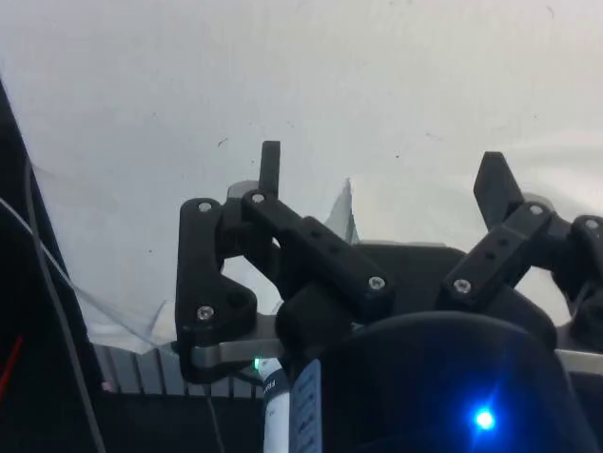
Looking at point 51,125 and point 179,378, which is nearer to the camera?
point 51,125

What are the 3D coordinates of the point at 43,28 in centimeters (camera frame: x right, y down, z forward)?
(-24.8, -19.0, 56.5)

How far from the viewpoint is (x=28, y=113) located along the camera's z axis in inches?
25.07

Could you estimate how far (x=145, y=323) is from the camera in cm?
89.3

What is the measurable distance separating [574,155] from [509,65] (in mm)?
147

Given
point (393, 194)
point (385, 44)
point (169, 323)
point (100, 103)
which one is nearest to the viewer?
point (385, 44)

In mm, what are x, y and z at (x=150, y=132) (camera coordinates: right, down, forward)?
(-167, -104, 648)

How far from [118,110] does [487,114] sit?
393 millimetres

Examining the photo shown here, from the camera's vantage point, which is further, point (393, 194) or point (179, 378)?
point (179, 378)

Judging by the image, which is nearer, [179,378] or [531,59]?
[531,59]

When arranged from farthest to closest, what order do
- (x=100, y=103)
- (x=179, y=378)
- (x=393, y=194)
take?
(x=179, y=378) > (x=393, y=194) > (x=100, y=103)

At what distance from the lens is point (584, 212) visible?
0.70 meters

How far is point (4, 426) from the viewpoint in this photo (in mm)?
1035

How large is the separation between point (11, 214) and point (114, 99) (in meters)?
0.25

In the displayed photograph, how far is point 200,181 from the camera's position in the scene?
0.69m

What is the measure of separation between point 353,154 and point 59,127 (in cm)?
32.7

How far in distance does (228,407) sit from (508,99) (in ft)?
2.36

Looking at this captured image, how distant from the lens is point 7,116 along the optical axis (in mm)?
639

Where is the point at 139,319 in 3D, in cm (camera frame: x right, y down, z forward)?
(-24.9, 14.2, 88.9)

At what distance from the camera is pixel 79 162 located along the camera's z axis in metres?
0.68

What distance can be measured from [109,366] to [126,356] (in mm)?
50

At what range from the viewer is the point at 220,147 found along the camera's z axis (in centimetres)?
65.7

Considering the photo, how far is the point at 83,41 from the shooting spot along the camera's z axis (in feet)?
1.88
